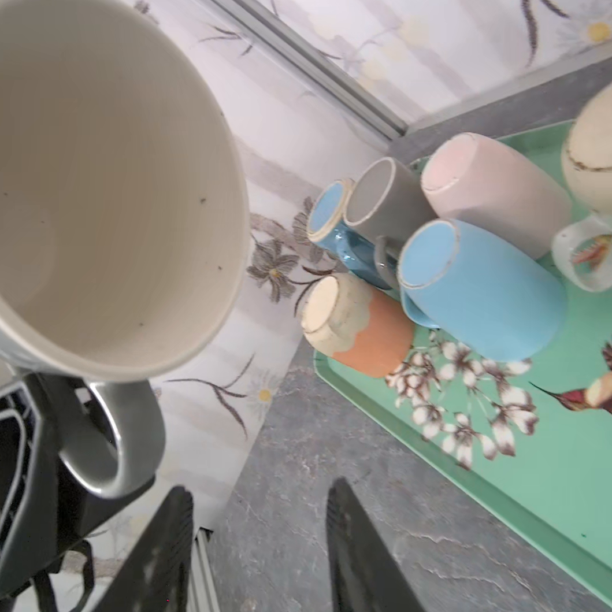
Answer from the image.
<question>Is the pink cup at pixel x=484, y=187 a place that the blue cup at pixel x=326, y=230 reaches by moving closer to the camera or farther from the camera?</question>
<answer>closer</answer>
<question>Relative to the gripper, is the handle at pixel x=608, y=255 on the right or the left in this photo?</question>
<answer>right</answer>
<question>Hey, is the mug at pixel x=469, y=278 more than 100 millimeters away from the gripper's fingertips if you measure in a straight line? Reply YES or NO.</question>
<answer>YES</answer>
<question>If the goal is alignment with the pink cup at pixel x=484, y=187, is the correct sideways move for the gripper right or left?</question>
<answer>right</answer>
<question>gripper right or left of the blue cup at pixel x=326, y=230?</question>
<answer>left</answer>
<question>Relative to the blue cup at pixel x=326, y=230, is the handle farther from or closer to the camera?</question>
<answer>closer</answer>
